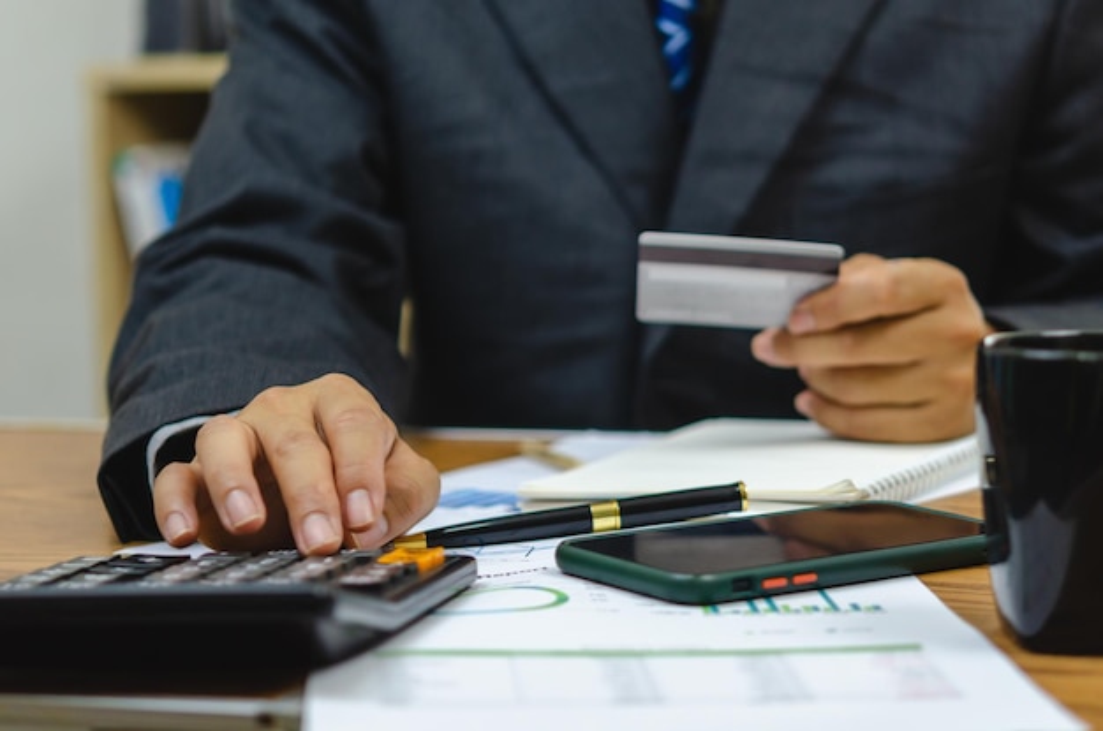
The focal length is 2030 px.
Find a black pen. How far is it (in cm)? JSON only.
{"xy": [585, 518], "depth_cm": 72.6}
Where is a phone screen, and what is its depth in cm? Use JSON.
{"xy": [783, 536], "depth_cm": 69.1}
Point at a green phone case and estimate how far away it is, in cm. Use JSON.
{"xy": [777, 571], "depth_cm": 64.5}
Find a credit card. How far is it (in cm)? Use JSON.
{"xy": [728, 279], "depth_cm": 86.5}
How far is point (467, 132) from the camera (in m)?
1.163
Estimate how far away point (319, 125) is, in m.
1.102
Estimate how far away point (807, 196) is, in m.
1.143
